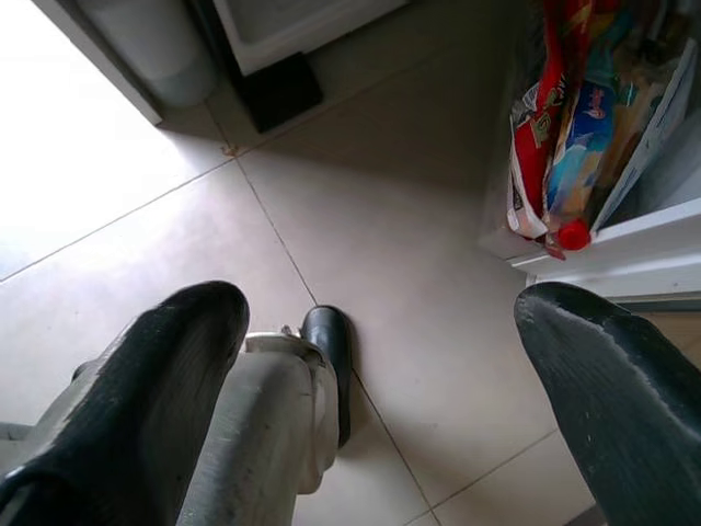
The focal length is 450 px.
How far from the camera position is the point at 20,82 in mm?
664

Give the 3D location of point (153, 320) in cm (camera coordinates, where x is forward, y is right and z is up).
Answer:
(7.3, -3.3, -1.0)

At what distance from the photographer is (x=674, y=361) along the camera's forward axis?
64 millimetres

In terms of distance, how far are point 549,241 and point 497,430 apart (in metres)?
0.32

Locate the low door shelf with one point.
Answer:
(623, 256)

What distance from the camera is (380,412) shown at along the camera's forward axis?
2.060 feet

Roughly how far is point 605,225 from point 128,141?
2.121ft

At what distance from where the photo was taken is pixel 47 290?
63.7 cm

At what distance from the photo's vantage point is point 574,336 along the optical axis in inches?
3.10

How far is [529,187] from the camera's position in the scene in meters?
0.42

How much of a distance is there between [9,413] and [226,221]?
16.10 inches

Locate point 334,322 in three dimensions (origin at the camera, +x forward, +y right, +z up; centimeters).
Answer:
(62.0, -2.3, -9.1)

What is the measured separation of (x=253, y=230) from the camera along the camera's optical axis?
0.65 m

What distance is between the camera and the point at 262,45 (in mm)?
582

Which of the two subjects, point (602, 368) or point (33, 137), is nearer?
point (602, 368)

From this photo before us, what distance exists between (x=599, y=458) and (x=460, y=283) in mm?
586

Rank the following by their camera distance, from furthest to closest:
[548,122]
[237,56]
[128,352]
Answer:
1. [237,56]
2. [548,122]
3. [128,352]

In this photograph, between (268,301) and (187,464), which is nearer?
(187,464)
